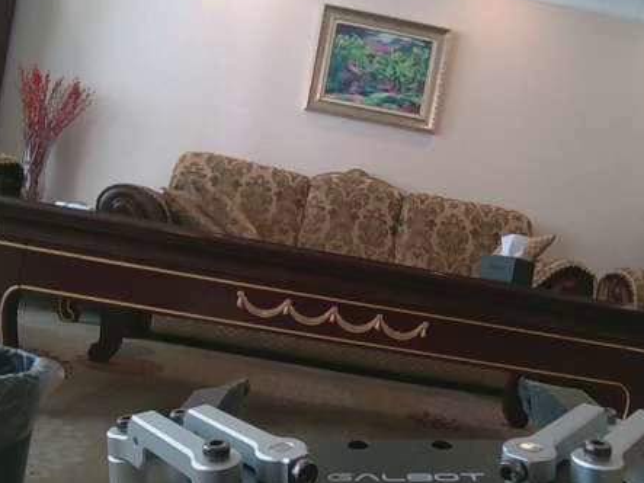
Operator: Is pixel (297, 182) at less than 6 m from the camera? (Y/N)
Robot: Y
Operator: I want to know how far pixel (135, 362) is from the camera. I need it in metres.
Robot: 2.06
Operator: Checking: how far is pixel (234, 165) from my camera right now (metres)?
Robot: 3.16
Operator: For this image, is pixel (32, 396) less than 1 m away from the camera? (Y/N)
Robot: Y
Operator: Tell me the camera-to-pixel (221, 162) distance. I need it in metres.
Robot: 3.15
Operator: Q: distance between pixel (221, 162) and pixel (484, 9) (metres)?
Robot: 1.85
